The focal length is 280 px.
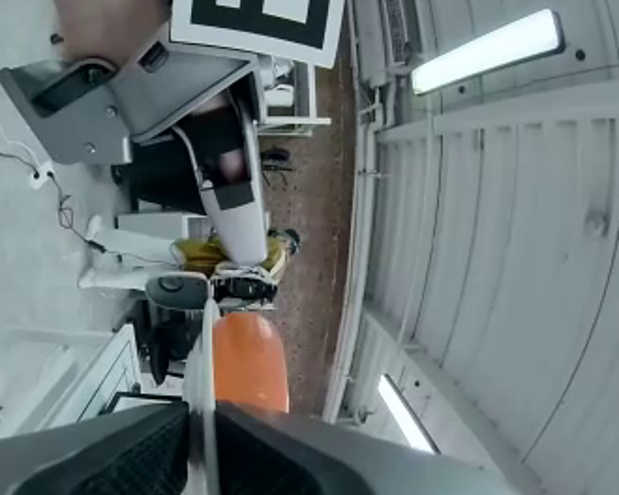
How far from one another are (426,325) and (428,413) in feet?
2.63

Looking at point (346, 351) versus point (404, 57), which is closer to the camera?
point (404, 57)

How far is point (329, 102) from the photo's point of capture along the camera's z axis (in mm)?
3113

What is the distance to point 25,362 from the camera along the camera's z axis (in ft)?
2.99

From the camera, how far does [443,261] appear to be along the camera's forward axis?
100.54 inches

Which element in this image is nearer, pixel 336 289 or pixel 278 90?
pixel 278 90

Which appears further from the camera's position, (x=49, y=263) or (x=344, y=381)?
(x=344, y=381)

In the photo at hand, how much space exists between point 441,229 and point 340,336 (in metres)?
1.85

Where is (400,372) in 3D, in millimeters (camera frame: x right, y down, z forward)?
(1026, 1289, 3014)

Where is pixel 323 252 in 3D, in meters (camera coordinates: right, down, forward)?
(0.169, 0.055, 3.492)

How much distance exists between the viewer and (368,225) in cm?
315.3

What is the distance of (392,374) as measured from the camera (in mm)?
3158

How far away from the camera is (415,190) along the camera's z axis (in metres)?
2.94

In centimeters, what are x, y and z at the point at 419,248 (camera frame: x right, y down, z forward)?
(97.7, 0.4, 263.8)

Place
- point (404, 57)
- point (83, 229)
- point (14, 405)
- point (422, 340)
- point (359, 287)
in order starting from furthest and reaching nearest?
1. point (359, 287)
2. point (422, 340)
3. point (404, 57)
4. point (83, 229)
5. point (14, 405)

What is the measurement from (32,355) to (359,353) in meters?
3.81

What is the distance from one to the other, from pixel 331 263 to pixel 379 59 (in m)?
2.25

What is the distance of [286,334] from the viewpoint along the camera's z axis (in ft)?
11.92

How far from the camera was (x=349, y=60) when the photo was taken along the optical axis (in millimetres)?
3067

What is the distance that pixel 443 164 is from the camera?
2.52 m

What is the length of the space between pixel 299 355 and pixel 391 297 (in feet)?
4.64

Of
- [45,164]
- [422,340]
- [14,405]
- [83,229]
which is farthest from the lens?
[422,340]

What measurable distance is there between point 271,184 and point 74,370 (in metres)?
2.76
